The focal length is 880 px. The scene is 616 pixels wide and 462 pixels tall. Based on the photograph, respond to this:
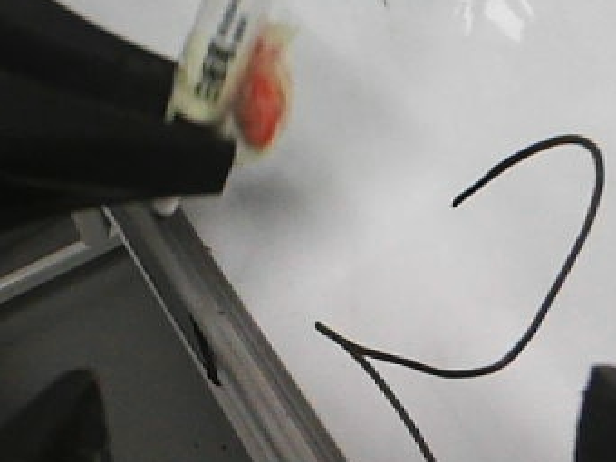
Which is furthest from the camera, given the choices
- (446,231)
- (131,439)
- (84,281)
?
(84,281)

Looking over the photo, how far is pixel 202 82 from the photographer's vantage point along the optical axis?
8.40 inches

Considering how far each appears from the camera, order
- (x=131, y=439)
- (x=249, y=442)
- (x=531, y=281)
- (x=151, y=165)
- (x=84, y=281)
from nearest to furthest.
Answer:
(x=151, y=165) → (x=531, y=281) → (x=249, y=442) → (x=131, y=439) → (x=84, y=281)

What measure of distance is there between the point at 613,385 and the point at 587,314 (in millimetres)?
134

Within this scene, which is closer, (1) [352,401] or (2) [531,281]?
(2) [531,281]

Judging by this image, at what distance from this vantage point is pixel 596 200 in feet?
0.77

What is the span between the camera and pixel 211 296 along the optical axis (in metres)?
0.33

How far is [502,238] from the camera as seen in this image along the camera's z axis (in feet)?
0.83

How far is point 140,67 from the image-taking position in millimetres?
225

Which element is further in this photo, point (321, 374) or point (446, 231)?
point (321, 374)

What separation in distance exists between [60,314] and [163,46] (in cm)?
109.3

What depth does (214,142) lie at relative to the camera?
8.77 inches

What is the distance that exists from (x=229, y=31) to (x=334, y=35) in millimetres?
105

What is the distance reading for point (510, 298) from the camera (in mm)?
250

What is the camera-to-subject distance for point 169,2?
1.191 ft

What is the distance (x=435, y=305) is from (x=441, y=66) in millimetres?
74

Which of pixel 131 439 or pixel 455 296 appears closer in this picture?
pixel 455 296

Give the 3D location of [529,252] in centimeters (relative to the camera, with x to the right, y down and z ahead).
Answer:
(6.2, 0.6, 24.7)

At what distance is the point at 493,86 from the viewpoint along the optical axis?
257 millimetres

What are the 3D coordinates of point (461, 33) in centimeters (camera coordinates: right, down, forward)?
(4.7, -6.0, 26.6)

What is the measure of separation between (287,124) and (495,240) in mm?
95

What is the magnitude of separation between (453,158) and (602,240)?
0.05 meters

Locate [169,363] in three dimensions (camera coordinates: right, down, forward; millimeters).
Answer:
(-203, 194, 1329)
